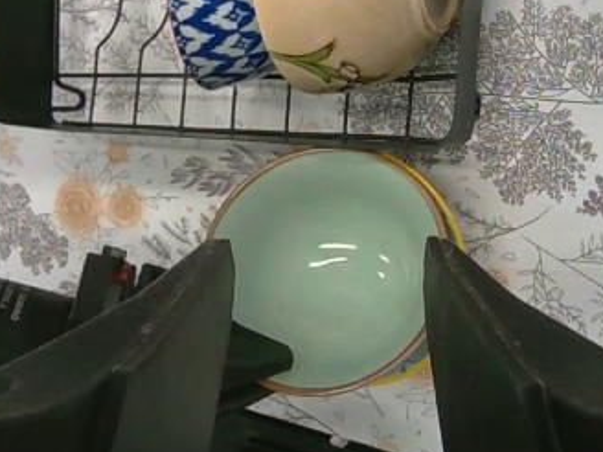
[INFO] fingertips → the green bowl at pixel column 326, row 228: 22.3 centimeters
